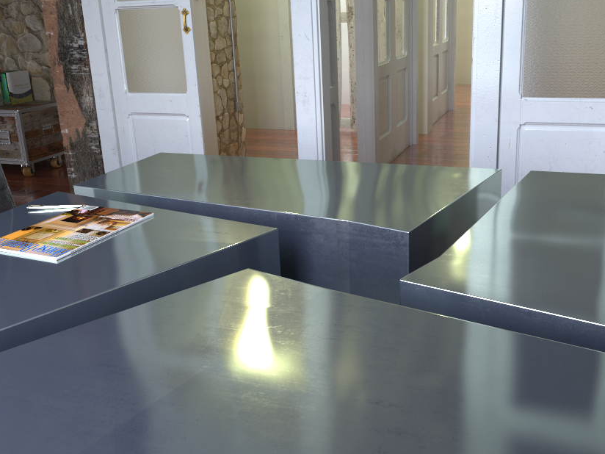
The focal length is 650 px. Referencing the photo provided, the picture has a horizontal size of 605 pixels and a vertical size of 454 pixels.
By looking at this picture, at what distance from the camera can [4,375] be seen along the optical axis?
0.92 meters

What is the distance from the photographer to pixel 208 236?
4.67 feet

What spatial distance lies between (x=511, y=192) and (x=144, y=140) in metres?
2.27

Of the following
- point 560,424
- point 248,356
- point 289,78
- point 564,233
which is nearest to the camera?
point 560,424

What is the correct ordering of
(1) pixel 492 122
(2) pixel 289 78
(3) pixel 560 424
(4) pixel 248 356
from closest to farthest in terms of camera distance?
(3) pixel 560 424 → (4) pixel 248 356 → (1) pixel 492 122 → (2) pixel 289 78

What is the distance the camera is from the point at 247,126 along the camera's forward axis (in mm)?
6328

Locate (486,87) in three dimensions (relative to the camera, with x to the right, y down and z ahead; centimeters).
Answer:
(76, -58, 264)

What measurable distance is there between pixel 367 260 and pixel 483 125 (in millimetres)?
1455

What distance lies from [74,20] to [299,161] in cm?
194

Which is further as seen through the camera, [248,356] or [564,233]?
[564,233]

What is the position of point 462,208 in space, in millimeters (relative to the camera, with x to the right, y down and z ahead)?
(403, -47, 1626)

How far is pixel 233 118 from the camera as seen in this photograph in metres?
4.84

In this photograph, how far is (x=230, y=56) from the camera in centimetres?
472

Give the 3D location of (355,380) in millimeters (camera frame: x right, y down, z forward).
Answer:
(70, 200, 860)

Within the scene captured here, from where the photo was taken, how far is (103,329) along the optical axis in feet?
3.40

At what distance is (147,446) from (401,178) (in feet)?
3.94

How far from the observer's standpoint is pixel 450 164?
4.59m

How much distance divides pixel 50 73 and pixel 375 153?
2.66m

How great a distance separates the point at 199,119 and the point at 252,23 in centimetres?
305

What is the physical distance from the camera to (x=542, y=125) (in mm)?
2633

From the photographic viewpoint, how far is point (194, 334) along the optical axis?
1.00 meters

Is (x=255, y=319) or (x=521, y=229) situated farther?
(x=521, y=229)
